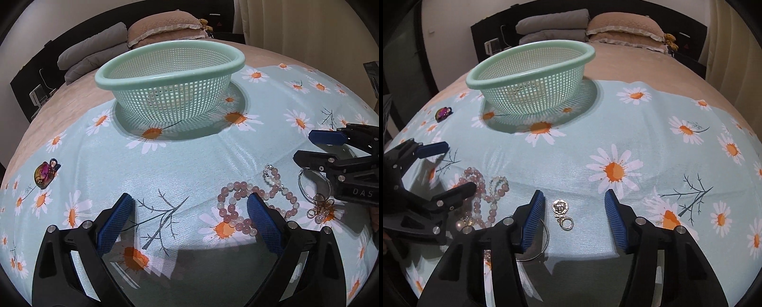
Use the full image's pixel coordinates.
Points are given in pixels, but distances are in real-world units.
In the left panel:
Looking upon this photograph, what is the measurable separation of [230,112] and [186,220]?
147mm

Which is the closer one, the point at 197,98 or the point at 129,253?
the point at 129,253

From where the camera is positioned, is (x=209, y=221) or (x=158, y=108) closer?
(x=209, y=221)

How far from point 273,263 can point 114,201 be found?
0.14 m

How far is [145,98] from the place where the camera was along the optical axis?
0.13 meters

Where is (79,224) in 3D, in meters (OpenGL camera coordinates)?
(-0.102, -0.066, -0.095)

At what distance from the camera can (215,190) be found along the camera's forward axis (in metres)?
0.12

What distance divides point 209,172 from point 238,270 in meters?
0.09

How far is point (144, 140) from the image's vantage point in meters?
0.16

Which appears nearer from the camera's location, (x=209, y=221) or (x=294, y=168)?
(x=209, y=221)

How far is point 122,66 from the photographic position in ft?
0.65

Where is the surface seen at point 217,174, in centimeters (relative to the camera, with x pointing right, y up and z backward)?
(2.5, -1.8, -12.5)

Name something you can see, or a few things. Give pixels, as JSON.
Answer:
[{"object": "iridescent brooch", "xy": [45, 176]}, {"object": "pink-and-white bead bracelets", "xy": [239, 202]}, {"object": "mint-green plastic mesh basket", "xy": [170, 78]}]

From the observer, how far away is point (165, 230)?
97mm

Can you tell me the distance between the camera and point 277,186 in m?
0.11

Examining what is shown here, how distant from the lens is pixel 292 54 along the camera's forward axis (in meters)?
0.79

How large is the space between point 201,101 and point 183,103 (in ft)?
0.07

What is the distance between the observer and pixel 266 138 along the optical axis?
0.482ft
